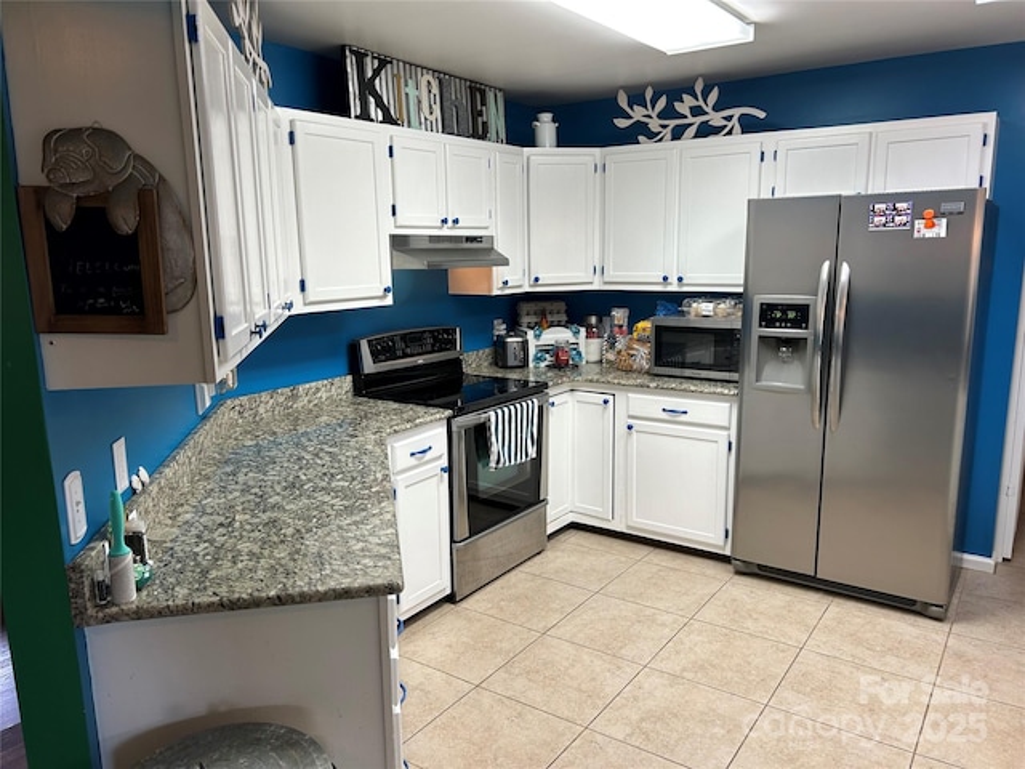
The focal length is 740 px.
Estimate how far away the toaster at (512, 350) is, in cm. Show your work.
Edges: (510, 333), (510, 368)
Real size ≈ 21.0 cm
Size in pixels = 368 - 333 = 35 px
Depth = focal length · real size / size in pixels = 740 · 21.0 / 35 = 444.0 cm
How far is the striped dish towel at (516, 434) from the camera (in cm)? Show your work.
Edges: (513, 403), (513, 466)
Real size ≈ 30.5 cm
Size in pixels = 466 - 403 = 63 px
Depth = focal length · real size / size in pixels = 740 · 30.5 / 63 = 358.3 cm
